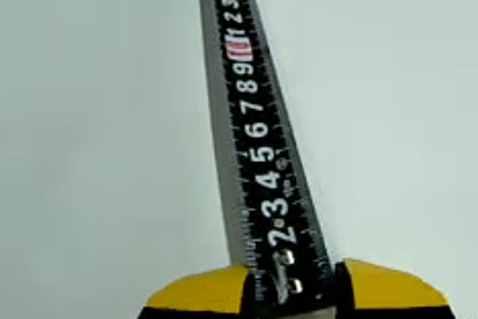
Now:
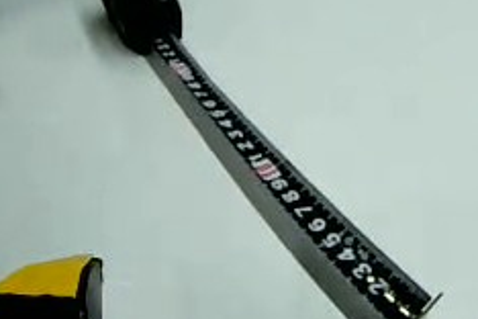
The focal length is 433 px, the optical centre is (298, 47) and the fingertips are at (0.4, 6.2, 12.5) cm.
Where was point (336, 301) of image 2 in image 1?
[230, 230]
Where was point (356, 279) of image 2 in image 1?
[260, 214]
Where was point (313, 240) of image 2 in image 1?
[238, 145]
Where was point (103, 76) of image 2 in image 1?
out of view
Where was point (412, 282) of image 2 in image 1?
[323, 252]
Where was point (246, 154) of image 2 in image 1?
[227, 25]
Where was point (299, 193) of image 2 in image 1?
[259, 86]
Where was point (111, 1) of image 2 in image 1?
out of view
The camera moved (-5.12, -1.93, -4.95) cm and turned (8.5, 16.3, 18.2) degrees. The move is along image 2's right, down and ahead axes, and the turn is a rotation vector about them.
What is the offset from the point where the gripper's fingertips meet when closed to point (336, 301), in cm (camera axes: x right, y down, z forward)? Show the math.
Same point in image 1: (230, 230)
Lens distortion: significant, but it mostly cancels in the depth
With the camera's turn undone = (230, 230) rotated by (-8.5, -16.3, -18.2) degrees = (169, 364)
Disparity in x = 169 - 336 = -167 px
Pixels from centre = 169 - 298 = -129 px
Depth = (focal length * move right - pixels from centre * move ahead) / disparity = (433 * (-5.12) - (-129) * (-4.95)) / (-167) = (-2216.96 - 638.55) / (-167) = -2855.51 / (-167) = 17.1 cm
Right of the camera ≈ 1.7 cm
Down from the camera ≈ 11.4 cm
From the fingertips = (right, down, depth) - fingertips = (1.7, 11.4, 17.1) - (0.4, 6.2, 12.5) = (1.3, 5.2, 4.6) cm
Between the fingers? no
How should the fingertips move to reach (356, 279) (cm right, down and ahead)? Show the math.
Same point in image 1: (260, 214)
Lens distortion: significant, but it mostly cancels in the depth
With the camera's turn undone = (260, 214) rotated by (-8.5, -16.3, -18.2) degrees = (198, 328)
Disparity in x = 198 - 356 = -158 px
Pixels from centre = 198 - 298 = -100 px
Depth = (focal length * move right - pixels from centre * move ahead) / disparity = (433 * (-5.12) - (-100) * (-4.95)) / (-158) = (-2216.96 - 495) / (-158) = -2711.96 / (-158) = 17.2 cm
Right of the camera ≈ 2.6 cm
Down from the camera ≈ 10.3 cm
From the fingertips = (right, down, depth) - fingertips = (2.6, 10.3, 17.2) - (0.4, 6.2, 12.5) = (2.2, 4.1, 4.7) cm
Between the fingers? no
